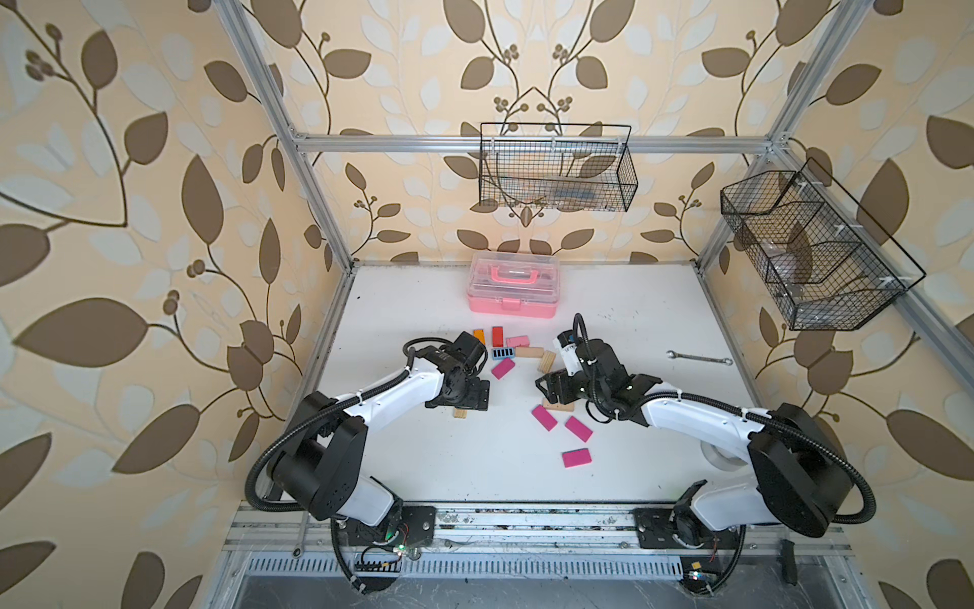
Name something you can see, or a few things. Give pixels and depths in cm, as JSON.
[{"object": "pink plastic storage box", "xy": [517, 284], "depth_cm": 101.6}, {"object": "wooden block horizontal", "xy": [526, 351], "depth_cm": 101.6}]
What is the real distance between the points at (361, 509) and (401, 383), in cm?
21.2
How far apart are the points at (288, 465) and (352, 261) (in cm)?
91.4
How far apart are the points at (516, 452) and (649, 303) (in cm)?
59.9
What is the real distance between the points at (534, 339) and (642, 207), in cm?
49.8
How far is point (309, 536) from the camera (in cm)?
75.3
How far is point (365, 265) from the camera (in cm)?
125.0
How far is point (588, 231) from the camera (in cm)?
117.5
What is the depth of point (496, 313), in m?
1.071
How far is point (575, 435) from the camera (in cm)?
87.6
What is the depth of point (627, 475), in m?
0.828
